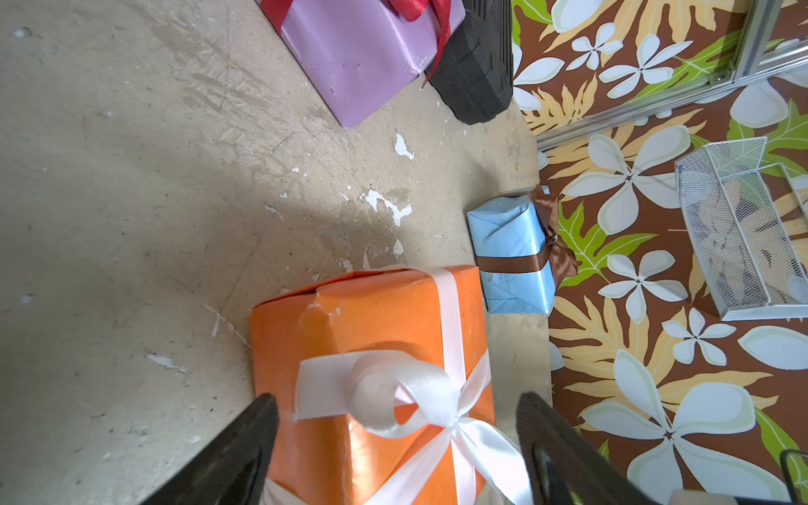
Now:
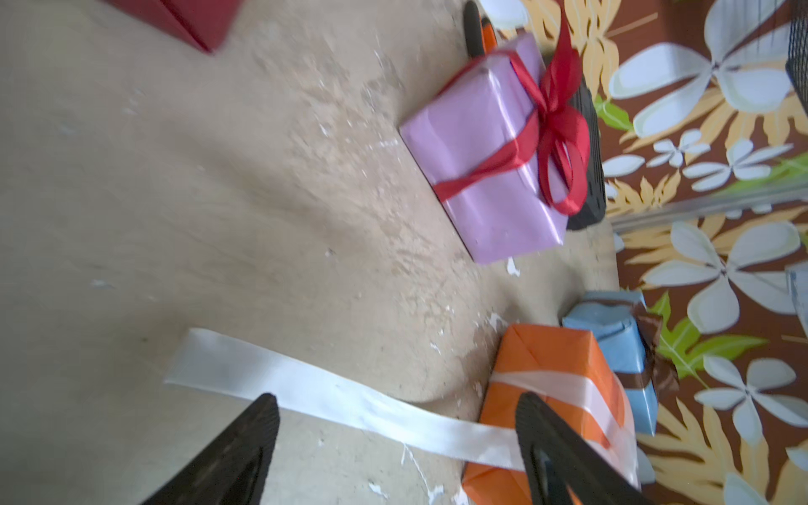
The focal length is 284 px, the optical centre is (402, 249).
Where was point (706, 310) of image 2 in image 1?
[612, 214]
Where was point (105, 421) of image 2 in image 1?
out of view
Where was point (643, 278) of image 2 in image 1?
[563, 191]
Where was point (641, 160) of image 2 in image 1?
[561, 63]
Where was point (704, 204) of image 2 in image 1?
[617, 114]
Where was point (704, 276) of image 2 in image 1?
[613, 183]
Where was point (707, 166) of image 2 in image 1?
[620, 69]
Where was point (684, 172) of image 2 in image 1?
[600, 76]
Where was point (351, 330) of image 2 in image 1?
[91, 158]
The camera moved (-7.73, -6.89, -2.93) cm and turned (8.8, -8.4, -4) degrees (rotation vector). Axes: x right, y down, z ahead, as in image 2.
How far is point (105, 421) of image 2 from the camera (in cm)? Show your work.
In image 1: out of view, so can't triangulate
Depth ≈ 9.7 cm
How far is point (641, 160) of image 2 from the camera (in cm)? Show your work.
In image 1: (561, 63)
Lens distortion: small, but non-square pixels can throw off triangulation
Depth ≈ 62.2 cm
